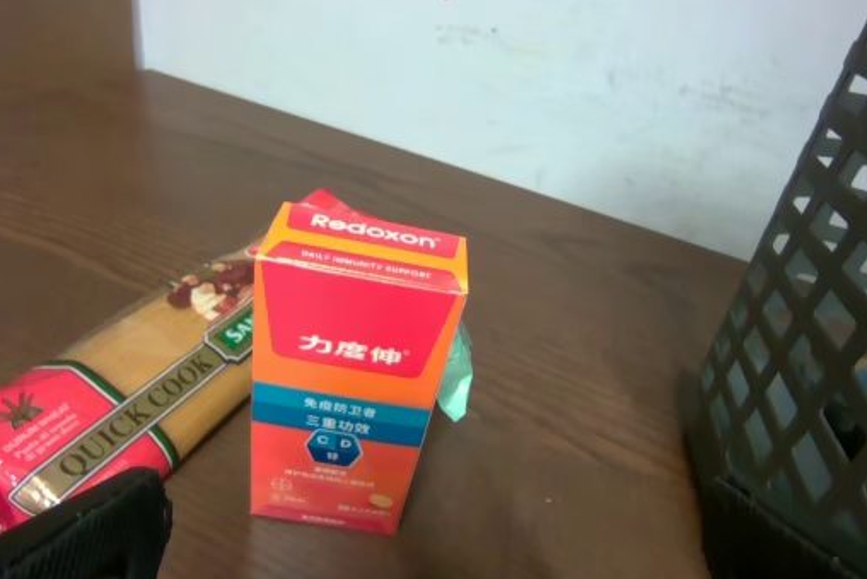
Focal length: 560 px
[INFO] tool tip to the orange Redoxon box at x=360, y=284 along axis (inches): 3.6
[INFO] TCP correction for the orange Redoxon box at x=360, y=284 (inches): 0.9 left, then 0.0 up
